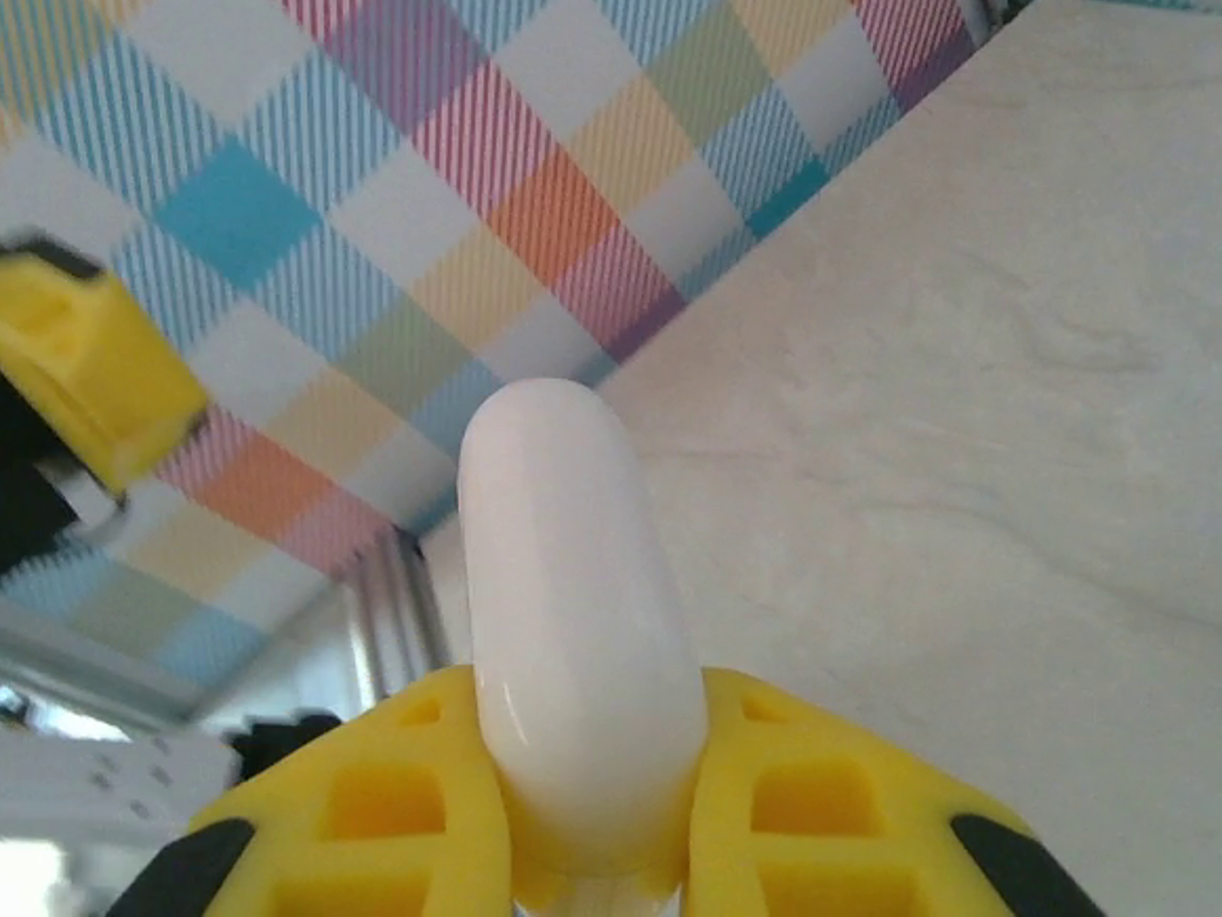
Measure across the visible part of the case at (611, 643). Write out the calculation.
Real size ≈ 2.0 cm
Edge pixels: (475, 669), (686, 630)
Apparent size = √((686 − 475)² + (669 − 630)²) = 215 px
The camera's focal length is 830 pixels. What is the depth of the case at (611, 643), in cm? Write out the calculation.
Depth = focal length × real size ÷ apparent size = 830 × 2.0 ÷ 215 = 7.7 cm
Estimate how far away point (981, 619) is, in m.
0.416
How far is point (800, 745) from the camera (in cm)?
7.3
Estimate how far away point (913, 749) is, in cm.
40.0
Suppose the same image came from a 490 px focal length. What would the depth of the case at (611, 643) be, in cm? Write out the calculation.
Depth = focal length × real size ÷ apparent size = 490 × 2.0 ÷ 215 = 4.6 cm
